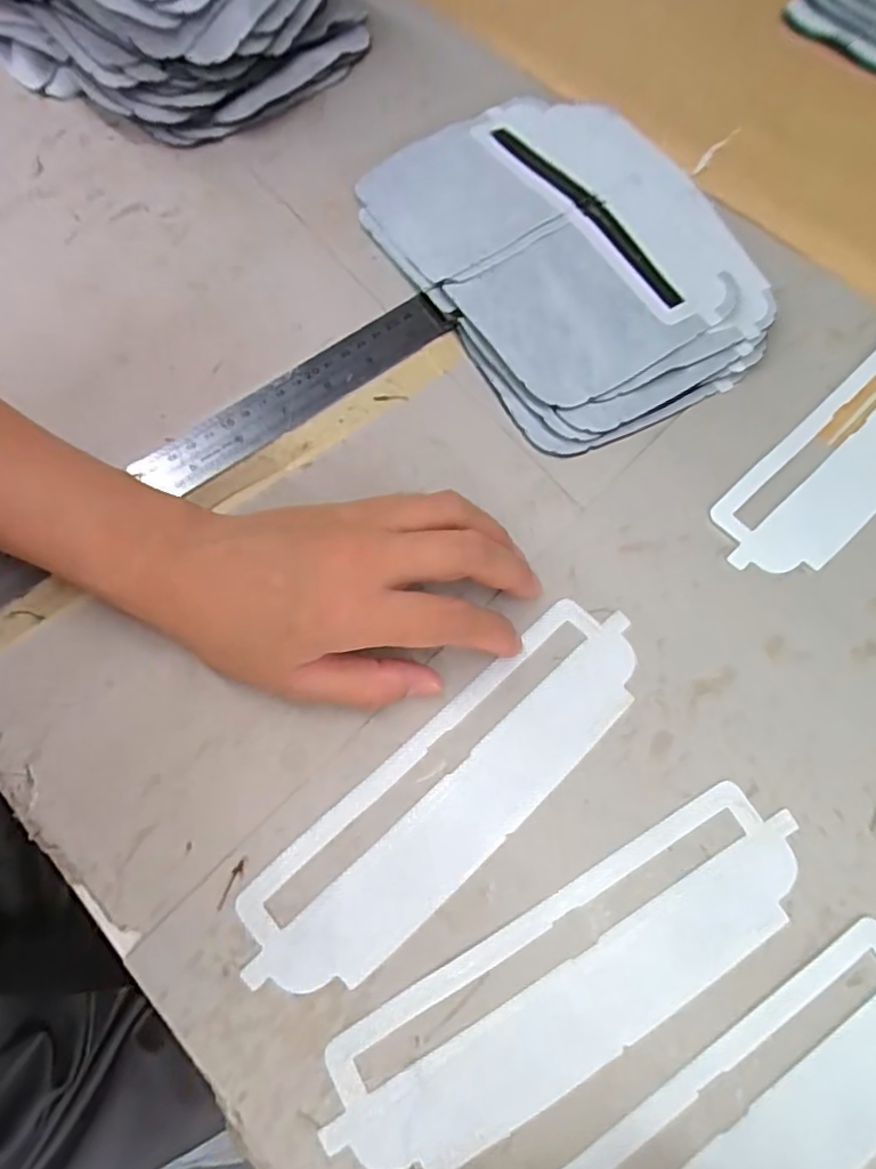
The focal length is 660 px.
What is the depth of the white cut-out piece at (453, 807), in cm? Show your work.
Endpoints: (242, 980), (628, 619)
True span ≈ 20.7 cm
Span in the image = √((628 - 242)² + (980 - 619)²) = 529 px
Distance from the camera = focal length · true span / span in the image = 660 · 20.7 / 529 = 25.8 cm
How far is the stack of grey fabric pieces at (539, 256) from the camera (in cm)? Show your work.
Endpoints: (462, 122), (683, 410)
True span ≈ 19.6 cm
Span in the image = √((683 - 462)² + (410 - 122)²) = 363 px
Distance from the camera = focal length · true span / span in the image = 660 · 19.6 / 363 = 35.6 cm
